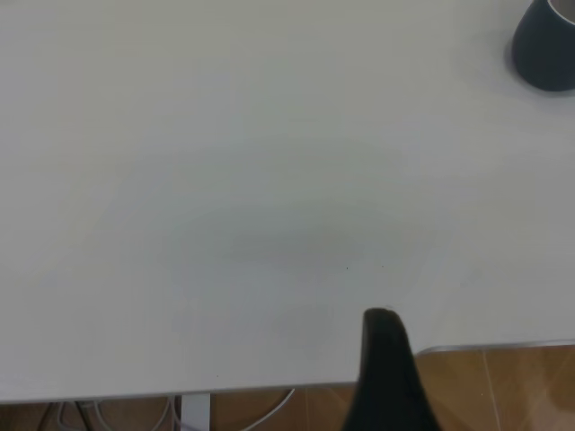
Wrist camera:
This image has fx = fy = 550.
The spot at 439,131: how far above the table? 0.000 m
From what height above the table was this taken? 0.454 m
